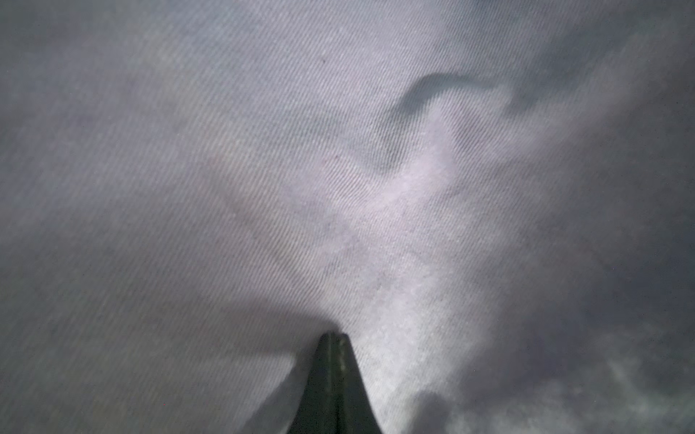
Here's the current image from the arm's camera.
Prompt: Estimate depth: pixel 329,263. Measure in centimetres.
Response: Approx. 8.3 centimetres.

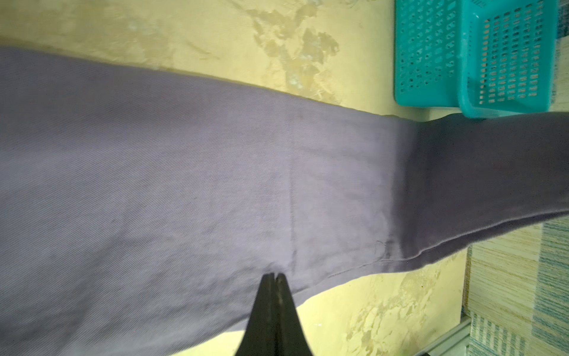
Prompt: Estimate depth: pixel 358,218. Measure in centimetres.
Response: Approx. 30.1 centimetres.

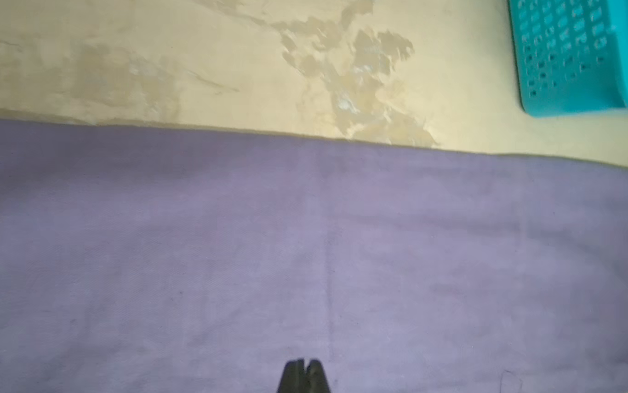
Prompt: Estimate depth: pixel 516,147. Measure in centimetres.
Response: Approx. 31.5 centimetres.

